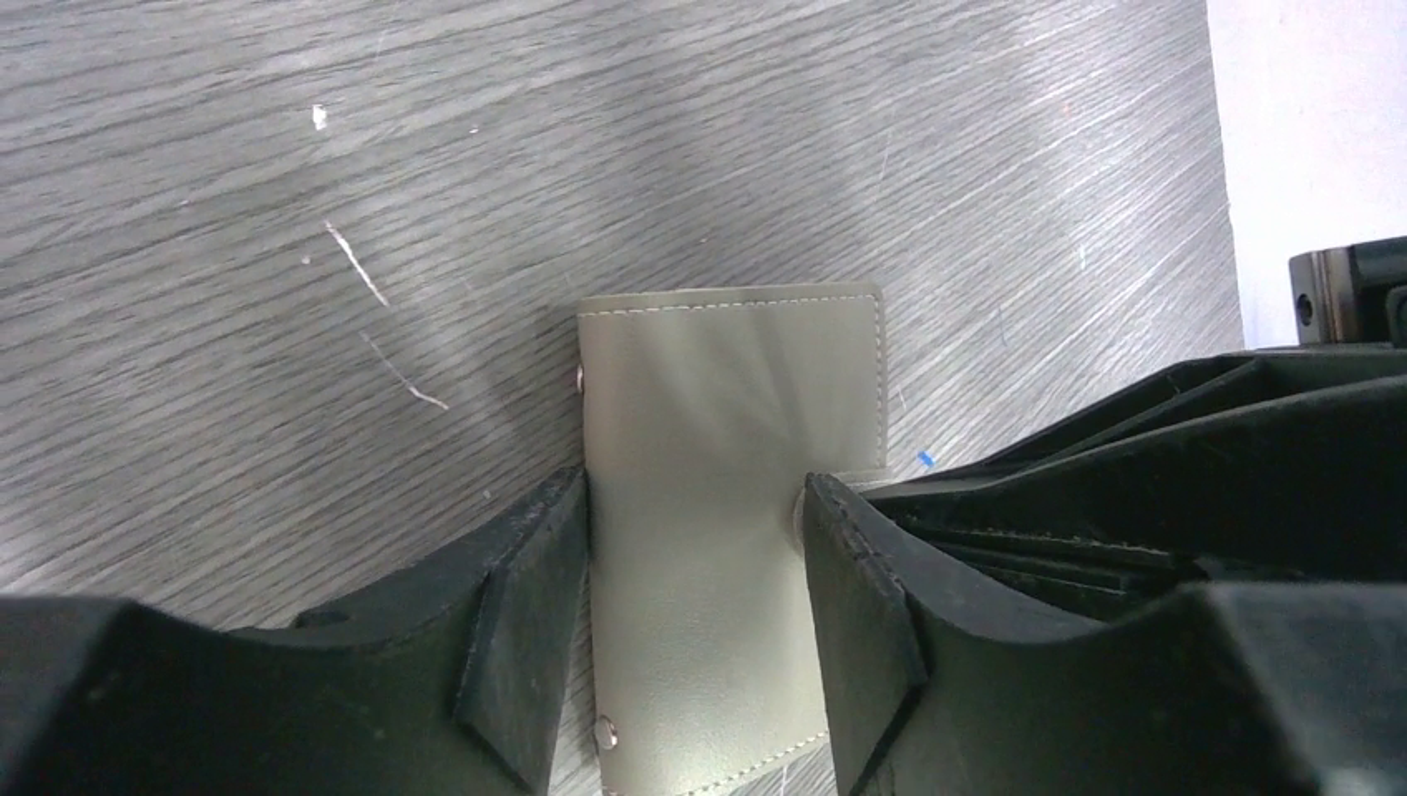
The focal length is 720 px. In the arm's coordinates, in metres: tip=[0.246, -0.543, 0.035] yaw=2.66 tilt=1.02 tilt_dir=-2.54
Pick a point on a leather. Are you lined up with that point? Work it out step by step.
Leather: pixel (735, 373)
Where the gripper would land if it went straight down: (691, 488)
Error right in the picture ≈ 0.004 m
Error up in the picture ≈ 0.024 m
Picture right, in the arm's axes = (cos(yaw), sin(yaw)) = (cos(2.66), sin(2.66)) = (-0.886, 0.463)
Picture up, in the arm's axes = (-sin(yaw), cos(yaw)) = (-0.463, -0.886)
Move = error right × picture right + error up × picture up = 0.004 × (-0.886, 0.463) + 0.024 × (-0.463, -0.886) = (-0.015, -0.019) m
Target = tip + move = (0.246, -0.543) + (-0.015, -0.019) = (0.231, -0.562) m
Distance to move = √((-0.015)² + (-0.019)²) = 0.024 m
Lined up (within 0.02 m)? 0.024 ≥ 0.02, so no
